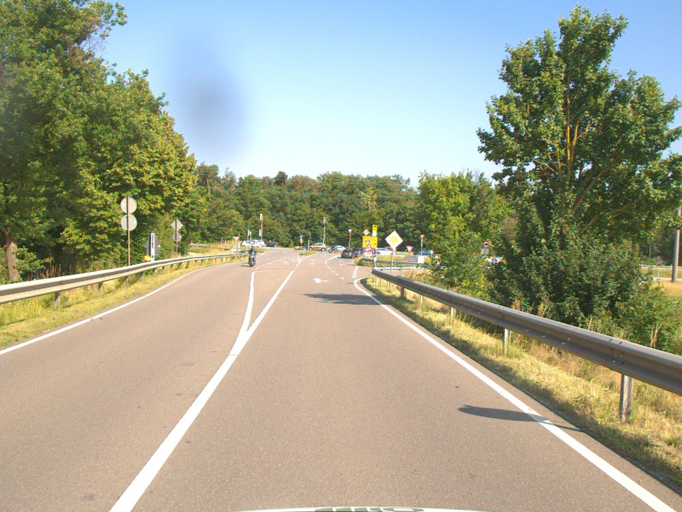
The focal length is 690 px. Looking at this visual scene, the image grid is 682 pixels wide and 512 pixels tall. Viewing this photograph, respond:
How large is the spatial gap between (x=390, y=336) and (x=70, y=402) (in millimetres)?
6883

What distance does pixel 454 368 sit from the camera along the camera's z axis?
931 cm

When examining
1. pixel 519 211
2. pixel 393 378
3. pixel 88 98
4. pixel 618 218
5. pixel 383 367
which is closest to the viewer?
pixel 393 378

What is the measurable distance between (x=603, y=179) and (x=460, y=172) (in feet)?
175

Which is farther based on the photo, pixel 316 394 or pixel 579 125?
pixel 579 125

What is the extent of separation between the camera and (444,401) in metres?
7.22

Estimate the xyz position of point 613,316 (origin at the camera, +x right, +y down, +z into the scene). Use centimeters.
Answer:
(515, 110, 1308)

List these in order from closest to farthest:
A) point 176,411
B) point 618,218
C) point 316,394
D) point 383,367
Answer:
point 176,411 < point 316,394 < point 383,367 < point 618,218

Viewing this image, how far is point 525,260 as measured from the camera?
16086 mm

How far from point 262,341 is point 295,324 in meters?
2.84

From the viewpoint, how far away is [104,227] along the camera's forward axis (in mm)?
36918

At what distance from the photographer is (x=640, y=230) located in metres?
16.6

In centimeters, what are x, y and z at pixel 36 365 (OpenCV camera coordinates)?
(-403, 137, 907)

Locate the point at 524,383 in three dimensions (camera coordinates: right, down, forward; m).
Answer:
(2.20, 1.46, 8.31)

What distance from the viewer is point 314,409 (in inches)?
270

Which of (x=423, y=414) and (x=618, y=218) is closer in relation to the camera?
(x=423, y=414)

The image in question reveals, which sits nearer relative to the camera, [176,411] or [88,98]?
[176,411]

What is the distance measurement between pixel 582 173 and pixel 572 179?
170 cm

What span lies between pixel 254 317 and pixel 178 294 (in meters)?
7.76

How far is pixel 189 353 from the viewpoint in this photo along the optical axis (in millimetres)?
10152

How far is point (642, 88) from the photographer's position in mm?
15731

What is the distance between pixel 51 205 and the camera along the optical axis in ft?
77.6

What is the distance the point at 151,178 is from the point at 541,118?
89.7 ft
